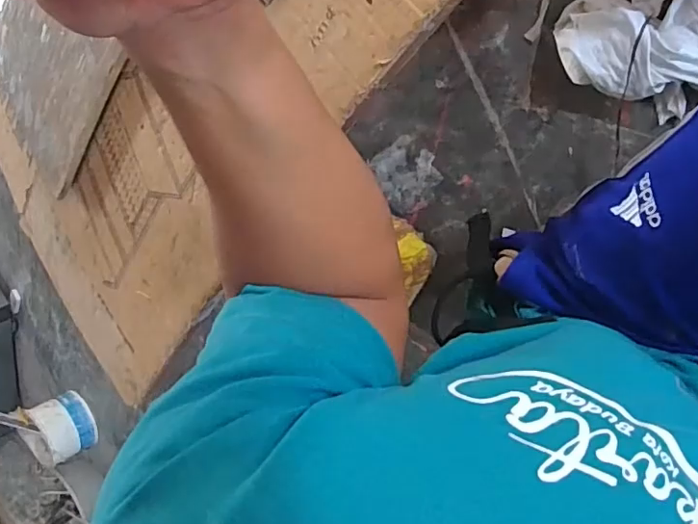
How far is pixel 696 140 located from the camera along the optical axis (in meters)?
0.331

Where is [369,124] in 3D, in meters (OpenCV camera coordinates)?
(0.029, -0.209, 0.889)

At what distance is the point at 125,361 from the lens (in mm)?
711

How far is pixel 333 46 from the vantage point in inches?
17.02

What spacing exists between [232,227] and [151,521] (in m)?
0.184

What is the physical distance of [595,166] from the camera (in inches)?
27.94

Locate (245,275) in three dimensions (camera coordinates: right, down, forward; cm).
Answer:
(-6.4, 0.8, 36.0)

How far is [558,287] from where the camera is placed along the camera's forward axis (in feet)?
1.455

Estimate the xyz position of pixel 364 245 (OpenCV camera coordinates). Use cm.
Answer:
(1.0, -1.0, 36.1)

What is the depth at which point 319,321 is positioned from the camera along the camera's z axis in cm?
32.4

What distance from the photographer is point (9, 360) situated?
1.859 meters

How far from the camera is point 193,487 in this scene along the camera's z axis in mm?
206

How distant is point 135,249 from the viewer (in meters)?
0.633
